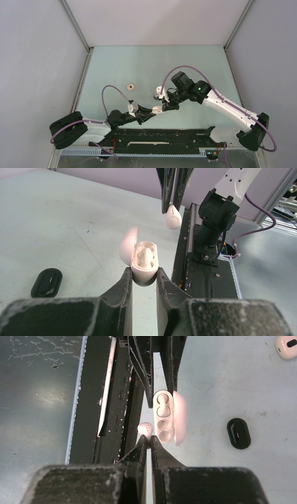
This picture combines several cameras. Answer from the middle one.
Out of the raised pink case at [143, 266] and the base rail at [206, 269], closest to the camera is the raised pink case.
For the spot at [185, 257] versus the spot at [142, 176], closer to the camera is the spot at [185, 257].
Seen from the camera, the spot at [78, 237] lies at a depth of 0.40 m.
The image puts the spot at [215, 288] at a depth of 0.34 m.
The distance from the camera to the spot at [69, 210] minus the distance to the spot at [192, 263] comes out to 0.10 m.
